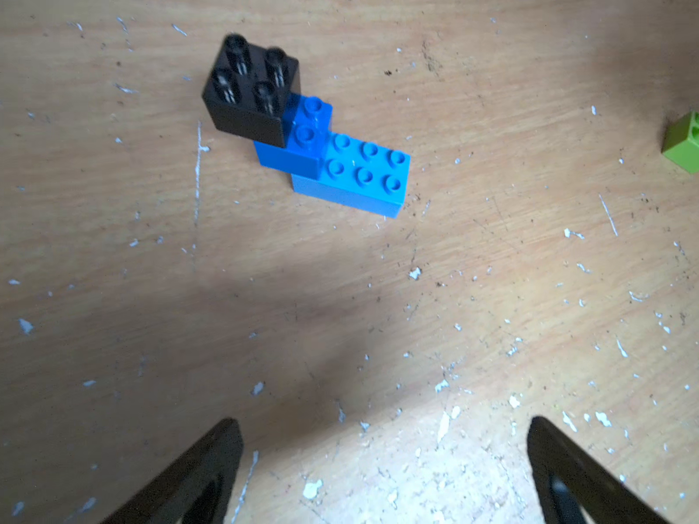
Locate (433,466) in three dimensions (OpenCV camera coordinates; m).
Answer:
(0.045, 0.101, 0.150)

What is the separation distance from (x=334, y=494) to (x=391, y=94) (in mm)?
224

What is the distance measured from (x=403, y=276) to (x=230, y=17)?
19.1 centimetres

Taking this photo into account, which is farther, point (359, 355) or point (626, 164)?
point (626, 164)

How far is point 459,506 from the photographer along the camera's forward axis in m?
0.147

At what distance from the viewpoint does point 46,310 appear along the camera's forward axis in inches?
5.93

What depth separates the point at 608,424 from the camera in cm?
16.5

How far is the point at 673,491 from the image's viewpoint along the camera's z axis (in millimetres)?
160

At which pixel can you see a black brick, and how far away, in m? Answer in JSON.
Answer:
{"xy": [249, 91], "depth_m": 0.125}

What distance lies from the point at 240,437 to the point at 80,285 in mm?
117

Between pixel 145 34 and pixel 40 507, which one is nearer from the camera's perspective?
pixel 40 507

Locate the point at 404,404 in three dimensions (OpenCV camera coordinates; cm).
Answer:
(3.0, 7.2, 15.6)

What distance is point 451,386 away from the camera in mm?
161

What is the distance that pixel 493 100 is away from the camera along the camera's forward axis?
0.692ft

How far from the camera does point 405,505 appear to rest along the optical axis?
14.5 cm

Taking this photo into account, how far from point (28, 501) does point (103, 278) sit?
8.8 cm

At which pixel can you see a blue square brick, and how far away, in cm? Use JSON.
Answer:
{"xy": [306, 136], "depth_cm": 14.1}

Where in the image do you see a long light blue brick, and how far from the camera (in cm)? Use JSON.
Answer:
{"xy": [365, 174], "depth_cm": 16.1}

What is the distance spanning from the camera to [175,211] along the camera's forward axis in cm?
16.7
